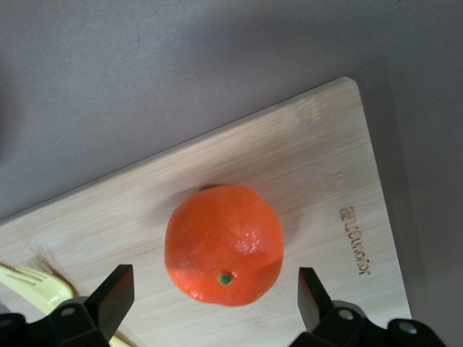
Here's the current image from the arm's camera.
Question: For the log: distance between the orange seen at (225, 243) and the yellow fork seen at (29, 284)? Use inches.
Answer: ~7.6 in

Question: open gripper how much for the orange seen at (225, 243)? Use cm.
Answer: That'd be about 6.9 cm.

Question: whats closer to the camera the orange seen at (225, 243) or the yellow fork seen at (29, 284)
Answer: The orange is closer.

